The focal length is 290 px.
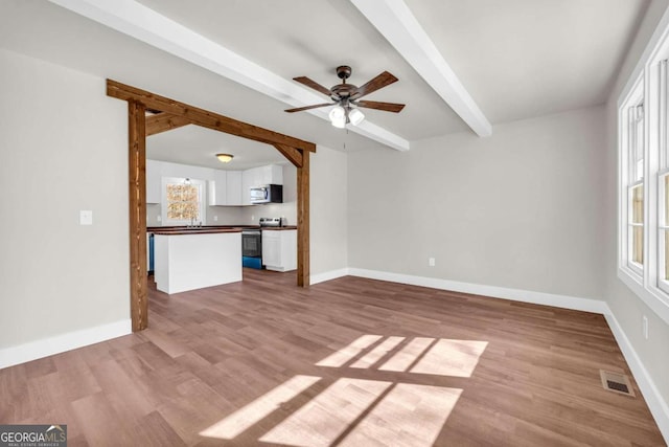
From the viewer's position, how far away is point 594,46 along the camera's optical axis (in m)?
2.28

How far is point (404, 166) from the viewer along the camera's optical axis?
5.16 metres

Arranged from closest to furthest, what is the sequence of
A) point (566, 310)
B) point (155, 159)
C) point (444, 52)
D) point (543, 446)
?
1. point (543, 446)
2. point (444, 52)
3. point (566, 310)
4. point (155, 159)

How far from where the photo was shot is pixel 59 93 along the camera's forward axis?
2.50 m

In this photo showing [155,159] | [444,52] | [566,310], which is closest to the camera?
[444,52]

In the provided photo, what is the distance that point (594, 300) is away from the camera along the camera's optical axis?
3.54 metres

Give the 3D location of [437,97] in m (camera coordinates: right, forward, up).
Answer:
(1.11, 3.18, 1.36)

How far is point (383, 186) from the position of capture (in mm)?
5422

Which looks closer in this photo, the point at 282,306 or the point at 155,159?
the point at 282,306

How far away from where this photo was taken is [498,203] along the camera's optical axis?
420cm

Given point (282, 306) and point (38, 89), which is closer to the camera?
point (38, 89)

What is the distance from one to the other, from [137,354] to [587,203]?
5.00m

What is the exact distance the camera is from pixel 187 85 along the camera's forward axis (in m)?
2.83

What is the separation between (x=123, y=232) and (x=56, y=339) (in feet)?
3.30

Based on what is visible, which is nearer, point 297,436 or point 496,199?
point 297,436

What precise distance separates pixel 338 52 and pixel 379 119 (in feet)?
5.65

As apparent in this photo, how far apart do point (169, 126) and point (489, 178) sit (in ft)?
14.0

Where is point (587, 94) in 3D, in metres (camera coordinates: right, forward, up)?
(2.74, 3.18, 1.39)

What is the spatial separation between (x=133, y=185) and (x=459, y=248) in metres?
4.32

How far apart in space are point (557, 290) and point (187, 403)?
4.25m

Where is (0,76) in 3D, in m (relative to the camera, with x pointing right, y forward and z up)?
(-2.54, 2.24, 1.11)

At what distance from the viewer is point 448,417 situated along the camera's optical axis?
5.52ft

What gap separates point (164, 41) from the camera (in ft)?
6.59
